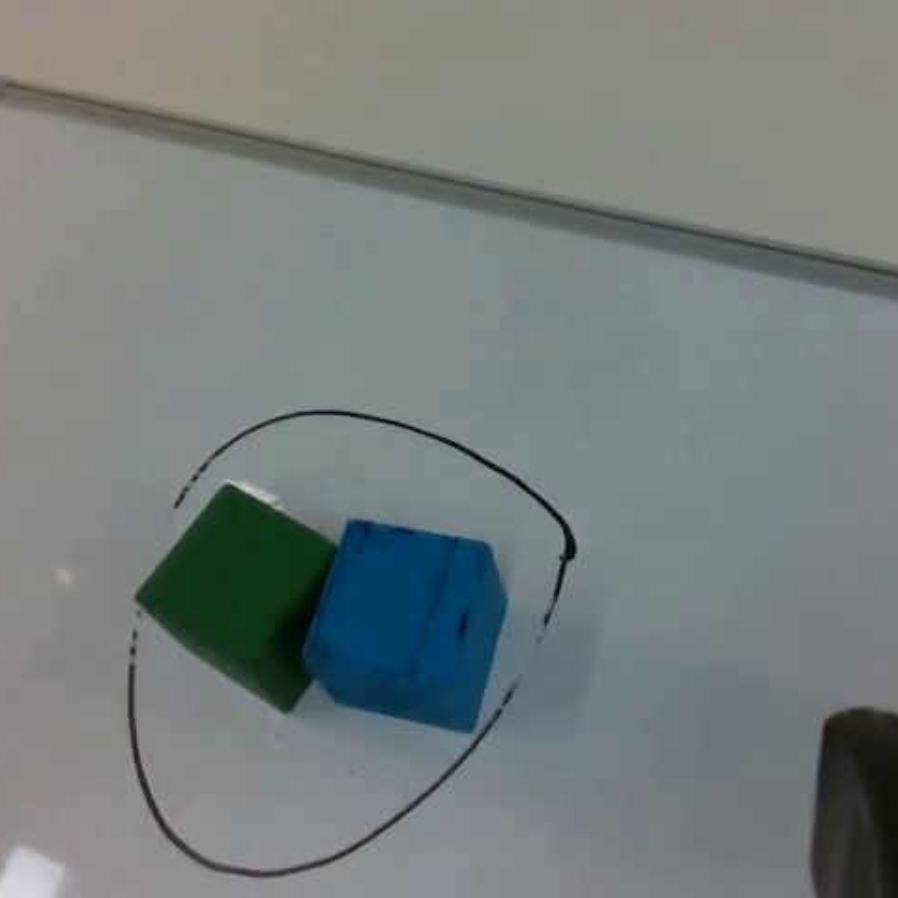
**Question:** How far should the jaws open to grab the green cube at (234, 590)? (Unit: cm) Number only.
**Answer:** 5.3

